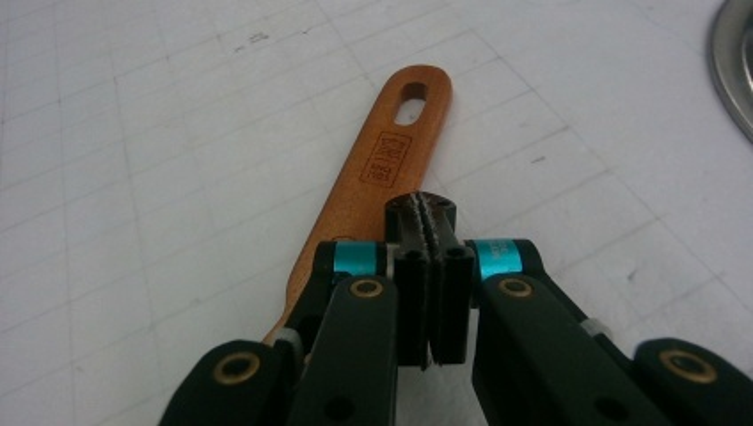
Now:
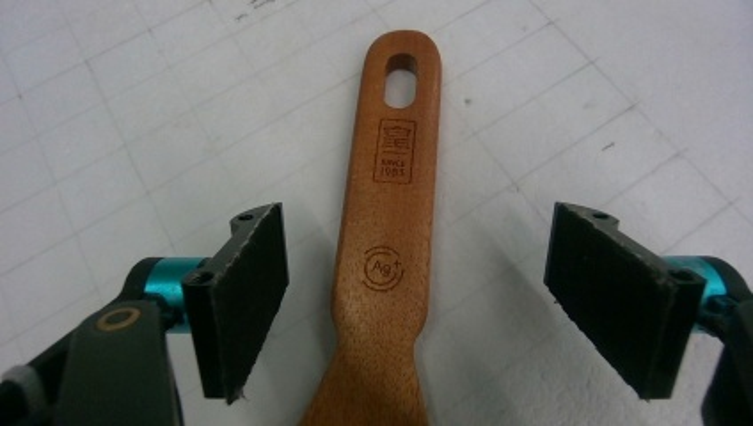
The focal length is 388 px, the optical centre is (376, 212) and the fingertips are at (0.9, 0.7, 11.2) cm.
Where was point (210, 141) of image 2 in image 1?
[189, 139]
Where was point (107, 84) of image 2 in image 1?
[124, 94]
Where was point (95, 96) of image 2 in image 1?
[112, 103]
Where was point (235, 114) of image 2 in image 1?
[214, 119]
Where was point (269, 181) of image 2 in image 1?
[227, 173]
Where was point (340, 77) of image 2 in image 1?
[306, 95]
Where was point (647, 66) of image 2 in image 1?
[585, 94]
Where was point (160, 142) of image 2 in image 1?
[151, 138]
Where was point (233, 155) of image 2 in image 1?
[204, 150]
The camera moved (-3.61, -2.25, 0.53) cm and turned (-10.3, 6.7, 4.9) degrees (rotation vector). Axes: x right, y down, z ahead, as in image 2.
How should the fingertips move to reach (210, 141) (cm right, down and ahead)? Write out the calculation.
Same point in image 1: (189, 139)
Lens distortion: small
Corrected for the turn = (189, 139) rotated by (10.3, -6.7, -4.9) degrees = (108, 76)
Parallax in x = 108 - 210 = -102 px
Pixels from centre = 108 - 376 = -268 px
Depth = (focal length × move right - pixels from centre × move ahead) / parallax = (388 × (-3.61) - (-268) × 0.53) / (-102) = (-1400.68 - (-142.04)) / (-102) = -1258.64 / (-102) = 12.3 cm
Right of the camera = (x - centre x) × depth / focal length = (210 - 376) × 12.3 / 388 = -5.3 cm
Down from the camera = (y - centre y) × depth / focal length = (141 - 212) × 12.3 / 388 = -2.3 cm
Offset = (right, down, depth) - fingertips = (-5.3, -2.3, 12.3) - (0.9, 0.7, 11.2) = (-6.2, -3.0, 1.1) cm
Between the fingers? no
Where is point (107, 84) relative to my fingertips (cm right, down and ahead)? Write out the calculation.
Same point in image 1: (124, 94)
Lens distortion: small
Corrected for the turn = (124, 94) rotated by (10.3, -6.7, -4.9) degrees = (16, 25)
Parallax in x = 16 - 107 = -91 px
Pixels from centre = 16 - 376 = -360 px
Depth = (focal length × move right - pixels from centre × move ahead) / parallax = (388 × (-3.61) - (-360) × 0.53) / (-91) = (-1400.68 - (-190.8)) / (-91) = -1209.88 / (-91) = 13.3 cm
Right of the camera = (x - centre x) × depth / focal length = (107 - 376) × 13.3 / 388 = -9.2 cm
Down from the camera = (y - centre y) × depth / focal length = (84 - 212) × 13.3 / 388 = -4.4 cm
Offset = (right, down, depth) - fingertips = (-9.2, -4.4, 13.3) - (0.9, 0.7, 11.2) = (-10.1, -5.1, 2.1) cm
Between the fingers? no
